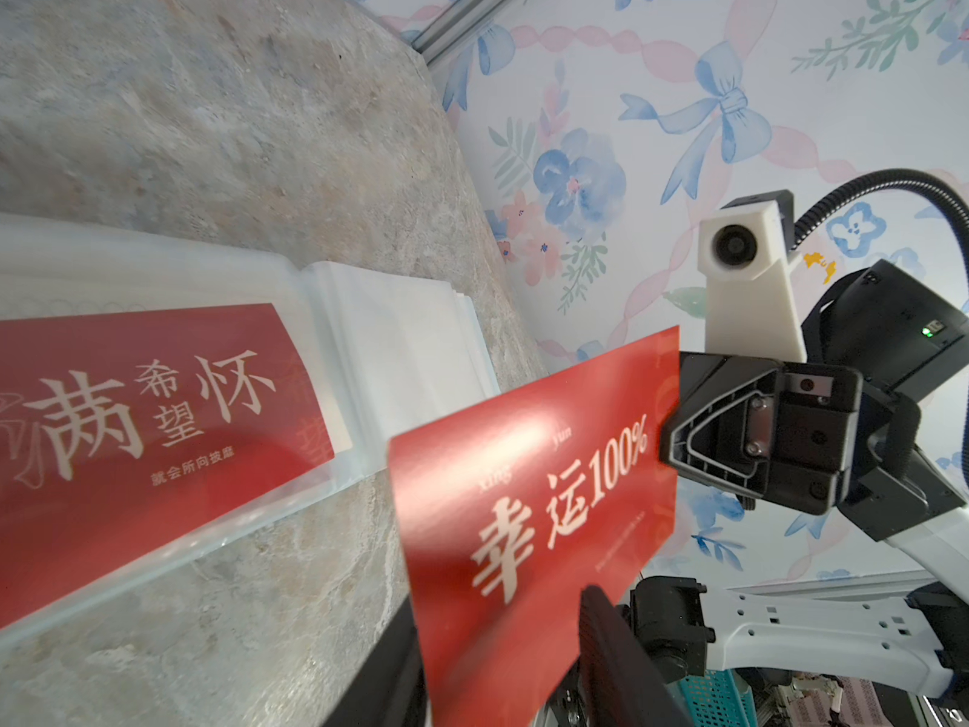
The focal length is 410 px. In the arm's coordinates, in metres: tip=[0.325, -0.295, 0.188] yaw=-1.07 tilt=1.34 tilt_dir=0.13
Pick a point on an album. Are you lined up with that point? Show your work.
Album: at (377, 328)
Spot straight below the gripper: (509, 600)
Offset right in the picture ~ 0.047 m, ignoring height (the point only appears left of the landing spot because of the viewpoint)
Offset up in the picture ~ 0.201 m
Picture right, in the arm's axes = (cos(yaw), sin(yaw)) = (cos(-1.07), sin(-1.07)) = (0.480, -0.877)
Picture up, in the arm's axes = (-sin(yaw), cos(yaw)) = (0.877, 0.480)
Move = offset right * picture right + offset up * picture up = 0.047 * (0.480, -0.877) + 0.201 * (0.877, 0.480) = (0.199, 0.055) m
Target = tip + move = (0.325, -0.295) + (0.199, 0.055) = (0.524, -0.240) m
Distance to move = sqrt(0.199**2 + 0.055**2) = 0.206 m
Lined up (within 0.02 m)? 0.206 >= 0.02, so no
